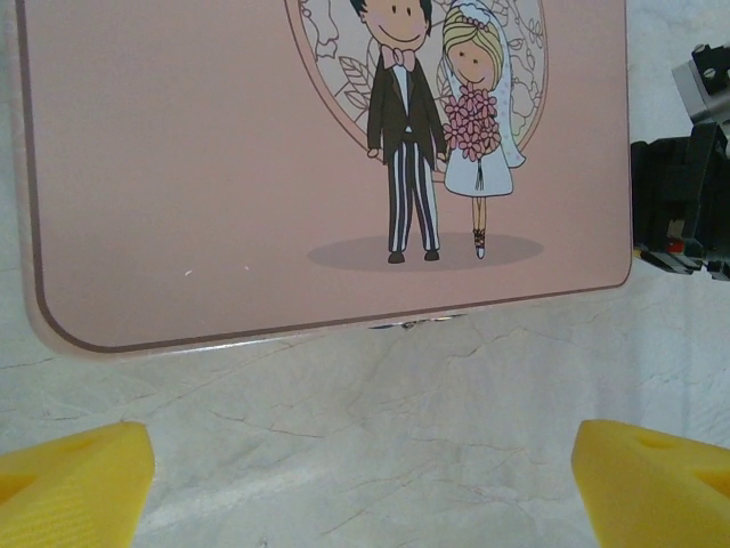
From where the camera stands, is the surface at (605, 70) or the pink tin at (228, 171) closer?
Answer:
the pink tin at (228, 171)
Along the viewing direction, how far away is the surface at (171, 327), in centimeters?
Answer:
10.6 centimeters
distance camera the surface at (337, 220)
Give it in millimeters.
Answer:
130 millimeters
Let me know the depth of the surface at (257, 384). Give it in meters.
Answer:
0.206 meters
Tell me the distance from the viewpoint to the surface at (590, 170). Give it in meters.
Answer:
0.200 meters
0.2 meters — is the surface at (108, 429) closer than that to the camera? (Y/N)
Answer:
Y
